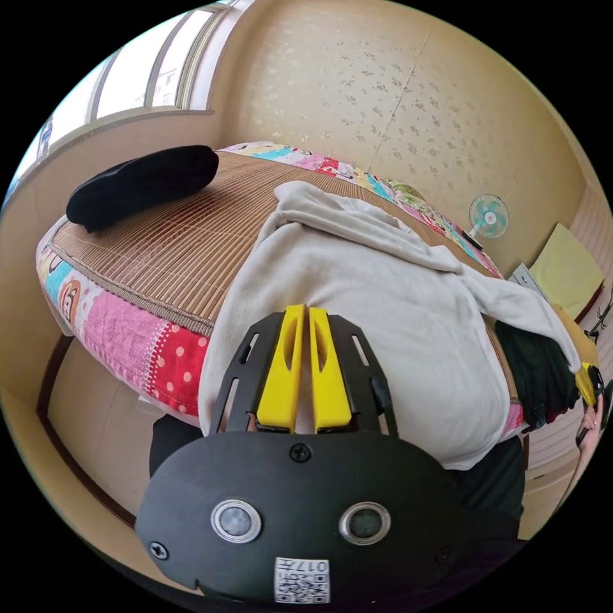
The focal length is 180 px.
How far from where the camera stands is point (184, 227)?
0.858 feet

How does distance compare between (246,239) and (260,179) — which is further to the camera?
(260,179)

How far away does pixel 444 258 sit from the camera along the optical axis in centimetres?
43.4

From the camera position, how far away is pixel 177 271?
20.1 centimetres

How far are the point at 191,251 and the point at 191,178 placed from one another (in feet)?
0.868

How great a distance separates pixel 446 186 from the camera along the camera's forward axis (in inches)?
48.88

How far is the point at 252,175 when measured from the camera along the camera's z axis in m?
0.529

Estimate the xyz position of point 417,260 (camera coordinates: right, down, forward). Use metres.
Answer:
(0.264, -0.129, 0.383)

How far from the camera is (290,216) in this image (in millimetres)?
296

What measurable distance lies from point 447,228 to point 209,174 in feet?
5.439

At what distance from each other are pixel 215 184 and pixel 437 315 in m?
0.662

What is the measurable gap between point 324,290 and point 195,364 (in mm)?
178

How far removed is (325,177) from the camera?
2.483 feet

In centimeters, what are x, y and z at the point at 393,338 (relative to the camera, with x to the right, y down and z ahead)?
(11.1, 3.2, 22.5)

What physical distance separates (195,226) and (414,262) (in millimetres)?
478

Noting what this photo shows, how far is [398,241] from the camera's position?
387 millimetres

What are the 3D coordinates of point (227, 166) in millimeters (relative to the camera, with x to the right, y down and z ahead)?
(-345, -615, 556)

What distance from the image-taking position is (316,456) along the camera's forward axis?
4.5cm

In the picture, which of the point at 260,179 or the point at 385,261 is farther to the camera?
the point at 260,179

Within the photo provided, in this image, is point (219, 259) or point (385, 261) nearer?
point (219, 259)

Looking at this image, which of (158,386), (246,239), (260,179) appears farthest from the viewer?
(260,179)

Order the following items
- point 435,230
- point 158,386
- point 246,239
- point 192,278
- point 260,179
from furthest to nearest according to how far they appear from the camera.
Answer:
point 435,230 > point 260,179 > point 246,239 > point 192,278 > point 158,386

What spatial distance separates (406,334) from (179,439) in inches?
13.56
